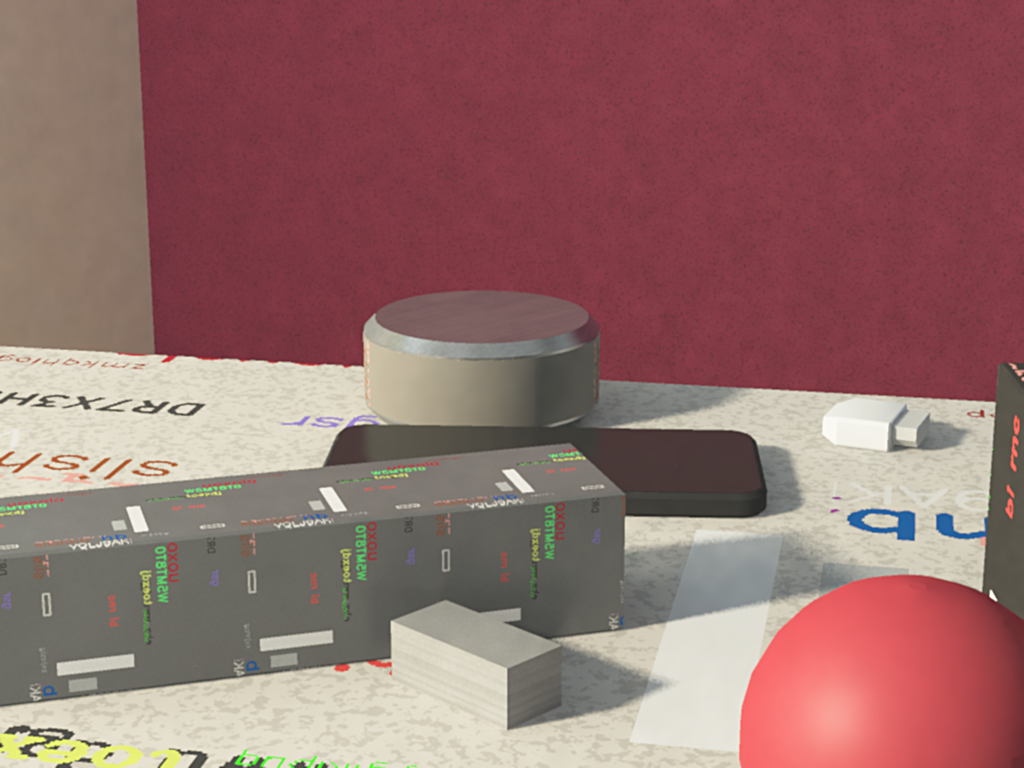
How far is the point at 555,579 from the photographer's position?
0.523m

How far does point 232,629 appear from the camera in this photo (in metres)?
0.500

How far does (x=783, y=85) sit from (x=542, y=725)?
2660mm

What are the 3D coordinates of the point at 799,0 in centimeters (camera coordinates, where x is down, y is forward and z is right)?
(-57.8, 300.6, 43.3)

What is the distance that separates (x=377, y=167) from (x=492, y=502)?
9.792 feet

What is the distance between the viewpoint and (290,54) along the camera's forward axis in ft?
11.468

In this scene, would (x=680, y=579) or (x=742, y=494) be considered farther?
(x=742, y=494)

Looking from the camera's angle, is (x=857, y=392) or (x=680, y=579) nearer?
(x=680, y=579)

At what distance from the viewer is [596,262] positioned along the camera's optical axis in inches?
129.56

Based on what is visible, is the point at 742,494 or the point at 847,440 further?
the point at 847,440

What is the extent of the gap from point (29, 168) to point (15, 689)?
121.50 inches

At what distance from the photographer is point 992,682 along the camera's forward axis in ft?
1.209

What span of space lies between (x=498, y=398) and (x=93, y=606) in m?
0.224

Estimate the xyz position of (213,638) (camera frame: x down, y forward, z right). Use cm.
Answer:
(6.4, 49.9, -7.5)

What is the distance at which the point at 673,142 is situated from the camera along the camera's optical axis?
3.168 m

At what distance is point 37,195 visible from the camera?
3.483m

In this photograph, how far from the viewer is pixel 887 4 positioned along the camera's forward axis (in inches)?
115.73
